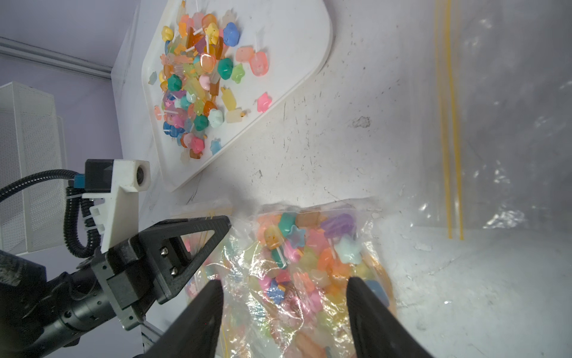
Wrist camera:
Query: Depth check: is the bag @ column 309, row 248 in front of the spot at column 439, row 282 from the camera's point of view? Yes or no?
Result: no
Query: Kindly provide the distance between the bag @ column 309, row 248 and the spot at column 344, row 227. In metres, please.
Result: 0.039 metres
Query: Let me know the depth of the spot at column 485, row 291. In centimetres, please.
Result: 12.7 centimetres
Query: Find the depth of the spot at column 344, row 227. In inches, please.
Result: 7.0 inches
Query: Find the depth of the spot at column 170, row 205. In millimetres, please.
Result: 414 millimetres
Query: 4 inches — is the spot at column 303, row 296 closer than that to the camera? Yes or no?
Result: no
